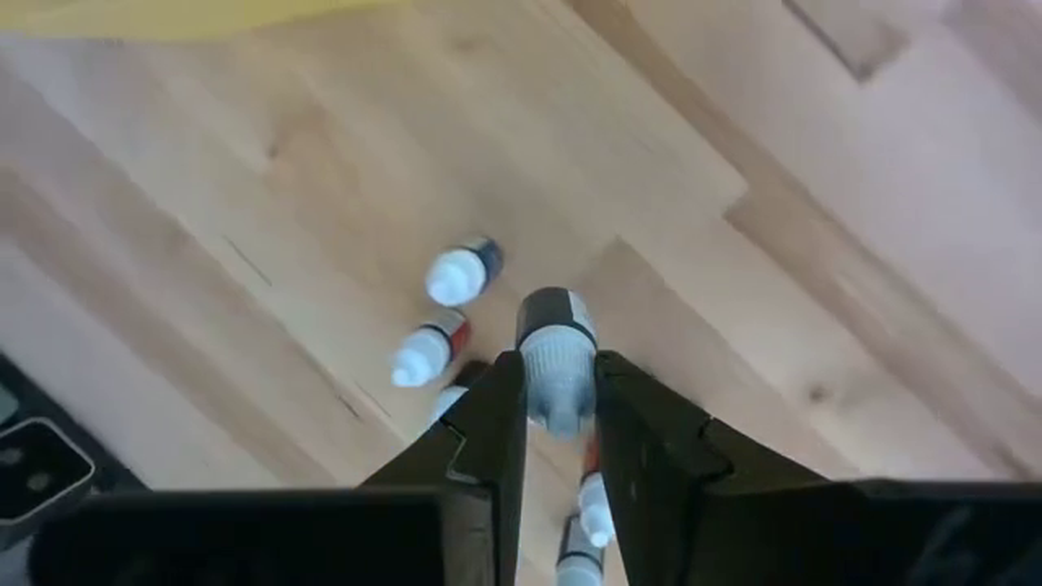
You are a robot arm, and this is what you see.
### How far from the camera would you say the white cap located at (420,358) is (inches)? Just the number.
7.1

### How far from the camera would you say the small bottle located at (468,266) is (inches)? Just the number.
6.9

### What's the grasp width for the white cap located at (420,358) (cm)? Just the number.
1.6

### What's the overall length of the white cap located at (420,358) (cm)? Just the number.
2.4

